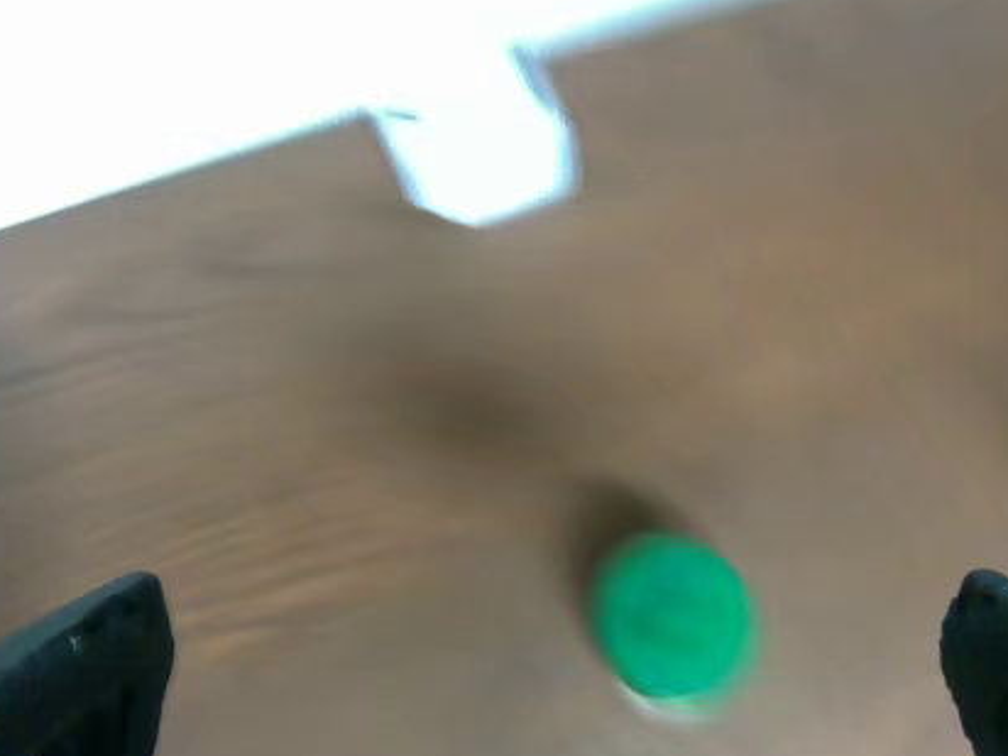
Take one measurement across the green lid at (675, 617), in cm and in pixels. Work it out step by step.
Actual span ≈ 7.6 cm
Edge pixels: (675, 534), (675, 698)
Span in the image = 698 - 534 = 164 px
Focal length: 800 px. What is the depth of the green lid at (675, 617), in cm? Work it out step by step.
Depth = focal length * actual span / span in the image = 800 * 7.6 / 164 = 37.1 cm
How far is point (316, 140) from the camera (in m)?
0.596
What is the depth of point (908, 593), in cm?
41.9
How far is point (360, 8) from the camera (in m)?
0.531
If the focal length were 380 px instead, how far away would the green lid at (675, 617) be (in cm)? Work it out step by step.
Depth = focal length * actual span / span in the image = 380 * 7.6 / 164 = 17.6 cm
